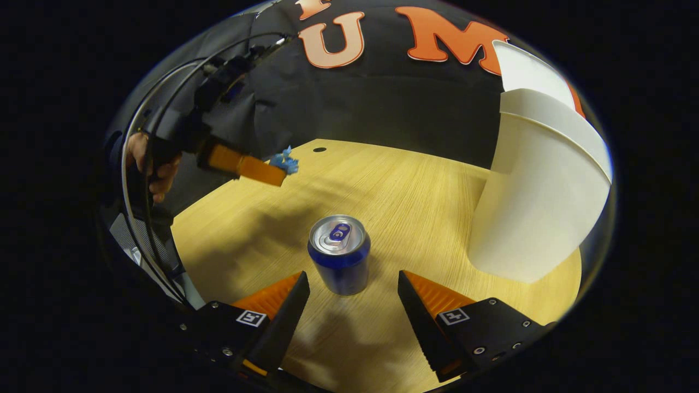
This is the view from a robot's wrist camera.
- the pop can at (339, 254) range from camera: 14 cm
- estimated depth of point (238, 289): 19 cm
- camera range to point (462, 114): 35 cm
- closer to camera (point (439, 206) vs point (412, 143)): point (439, 206)
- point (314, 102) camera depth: 58 cm
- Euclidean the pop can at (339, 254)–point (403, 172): 36 cm
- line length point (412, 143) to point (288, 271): 54 cm
